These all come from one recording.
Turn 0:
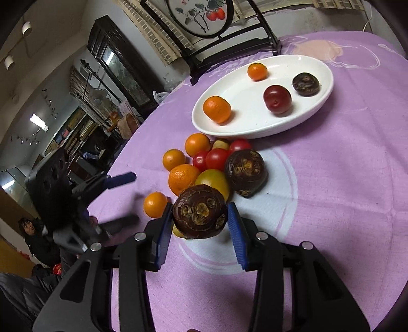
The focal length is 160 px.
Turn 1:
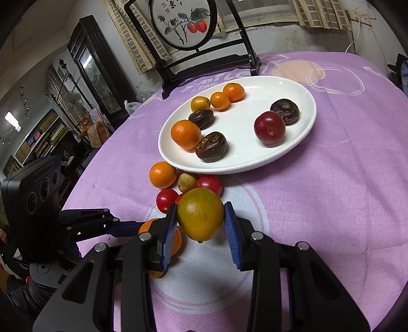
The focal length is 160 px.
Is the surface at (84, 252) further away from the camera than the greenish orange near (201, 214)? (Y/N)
Y.
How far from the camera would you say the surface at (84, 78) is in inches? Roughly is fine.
50 in.
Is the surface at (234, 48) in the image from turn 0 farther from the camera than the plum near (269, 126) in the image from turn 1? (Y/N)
Y.
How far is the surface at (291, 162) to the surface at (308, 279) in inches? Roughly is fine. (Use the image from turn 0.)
5 in.
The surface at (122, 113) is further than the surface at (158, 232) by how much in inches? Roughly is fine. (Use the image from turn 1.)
56 in.
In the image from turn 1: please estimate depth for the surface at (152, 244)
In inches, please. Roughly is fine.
3 in.
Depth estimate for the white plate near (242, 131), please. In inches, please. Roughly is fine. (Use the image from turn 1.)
9 in.
